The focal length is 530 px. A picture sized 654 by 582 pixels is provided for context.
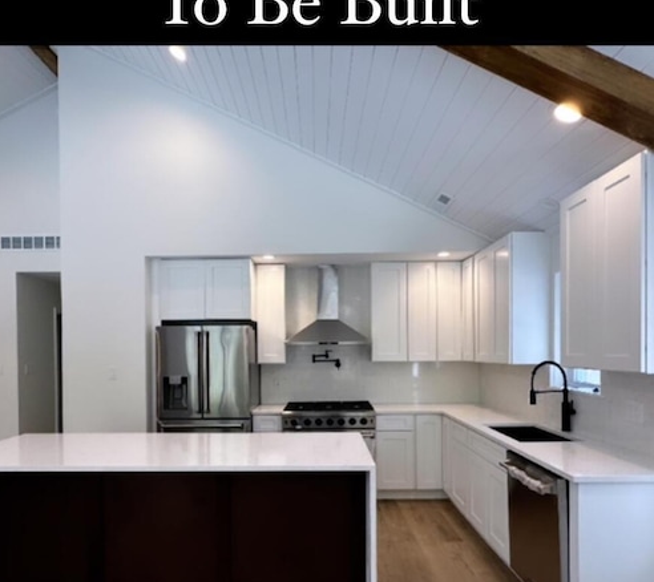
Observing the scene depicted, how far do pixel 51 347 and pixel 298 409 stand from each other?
11.4ft

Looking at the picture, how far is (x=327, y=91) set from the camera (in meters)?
3.56

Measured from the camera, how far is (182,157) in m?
4.73

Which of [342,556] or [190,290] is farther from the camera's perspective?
[190,290]

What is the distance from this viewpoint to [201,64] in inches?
160

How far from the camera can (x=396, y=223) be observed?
15.6 ft

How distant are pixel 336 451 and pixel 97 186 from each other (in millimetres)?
3310

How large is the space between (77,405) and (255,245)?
84.7 inches

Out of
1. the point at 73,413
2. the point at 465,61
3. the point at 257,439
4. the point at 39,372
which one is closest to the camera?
the point at 465,61

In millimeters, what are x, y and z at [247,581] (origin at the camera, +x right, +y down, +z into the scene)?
(-448, 1641, 2976)

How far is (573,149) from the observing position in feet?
9.31

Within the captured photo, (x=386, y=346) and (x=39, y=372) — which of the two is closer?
(x=386, y=346)

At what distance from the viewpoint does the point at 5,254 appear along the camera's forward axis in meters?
5.45

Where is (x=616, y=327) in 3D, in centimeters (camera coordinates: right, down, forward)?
(137, 17, 254)

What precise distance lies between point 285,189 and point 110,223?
1.61 meters

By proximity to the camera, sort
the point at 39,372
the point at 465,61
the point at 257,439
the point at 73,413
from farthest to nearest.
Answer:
1. the point at 39,372
2. the point at 73,413
3. the point at 257,439
4. the point at 465,61

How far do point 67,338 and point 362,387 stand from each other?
2.84 m

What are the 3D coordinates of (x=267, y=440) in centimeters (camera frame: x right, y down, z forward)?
(-38, 95, 332)

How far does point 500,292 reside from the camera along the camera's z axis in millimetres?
4127

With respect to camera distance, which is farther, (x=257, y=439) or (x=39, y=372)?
(x=39, y=372)

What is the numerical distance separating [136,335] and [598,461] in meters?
3.69

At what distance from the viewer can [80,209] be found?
4.70 m

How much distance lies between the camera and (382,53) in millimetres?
2887
